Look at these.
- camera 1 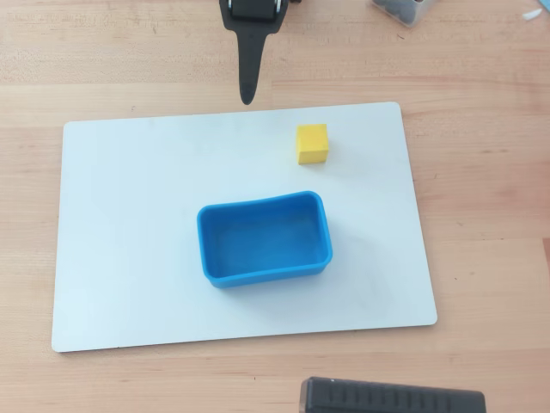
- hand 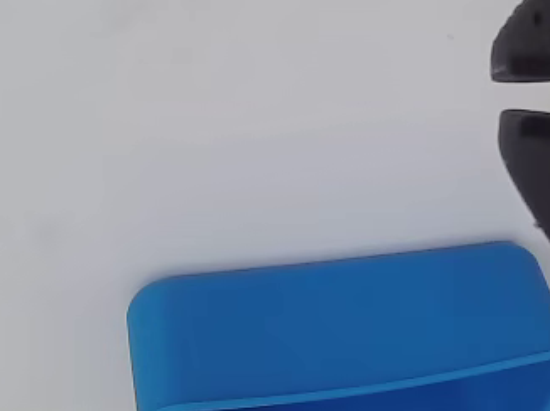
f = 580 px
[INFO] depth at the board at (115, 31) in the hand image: 21 centimeters
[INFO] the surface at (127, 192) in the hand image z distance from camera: 26 centimeters
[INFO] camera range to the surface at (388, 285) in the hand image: 29 centimeters
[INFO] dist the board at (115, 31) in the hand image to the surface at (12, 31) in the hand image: 3 centimeters
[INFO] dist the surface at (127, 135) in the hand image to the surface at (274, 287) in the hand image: 10 centimeters
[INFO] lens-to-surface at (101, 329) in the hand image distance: 30 centimeters
